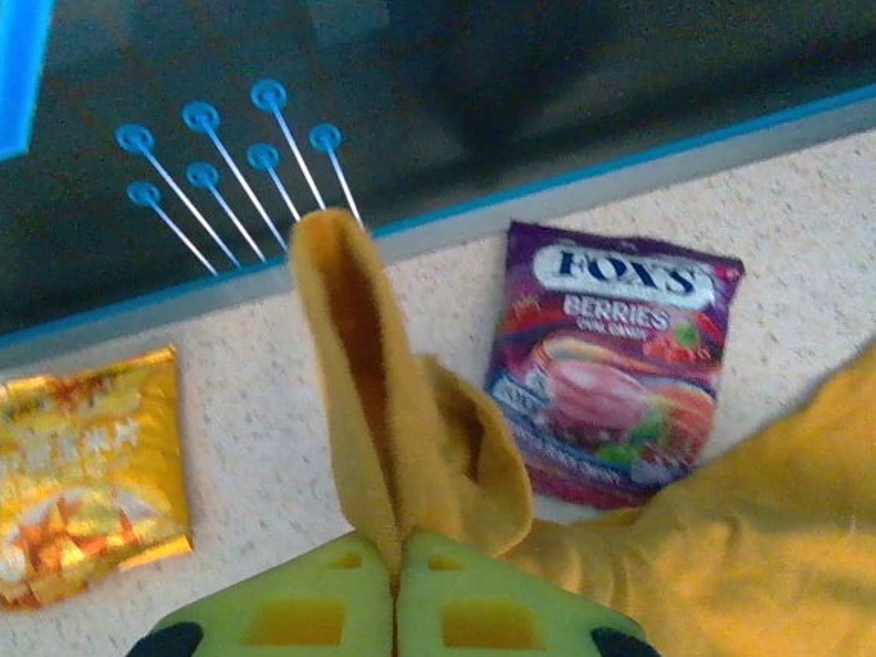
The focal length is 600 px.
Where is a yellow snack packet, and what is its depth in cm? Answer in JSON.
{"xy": [89, 475], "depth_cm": 34.5}
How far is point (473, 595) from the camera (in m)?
0.070
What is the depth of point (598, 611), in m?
0.066
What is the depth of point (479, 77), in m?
0.314
